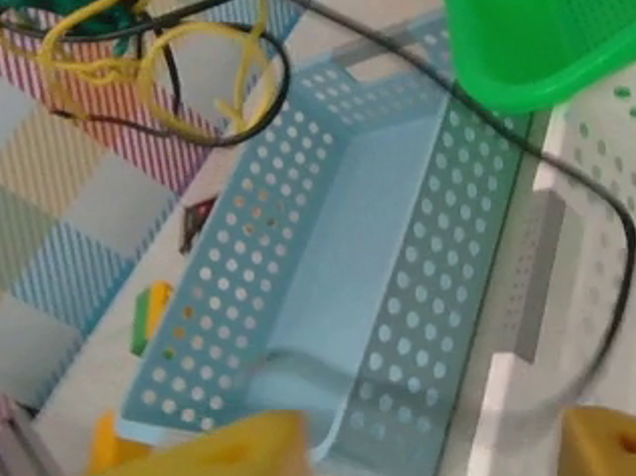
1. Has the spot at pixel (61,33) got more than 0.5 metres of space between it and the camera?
nope
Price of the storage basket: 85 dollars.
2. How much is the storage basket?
85 dollars
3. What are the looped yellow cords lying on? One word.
Cloth
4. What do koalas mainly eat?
Koalas mainly eat eucalyptus leaves.
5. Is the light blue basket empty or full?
It looks empty.
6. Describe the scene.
A light blue plastic basket with round holes sits in the middle, with a bright green container and a white perforated one to its right. Yellow, black and green cords are tangled at the upper left over a checked, striped cloth. A black cable crosses over the baskets, and blurry yellow gripper parts show at the bottom edge.
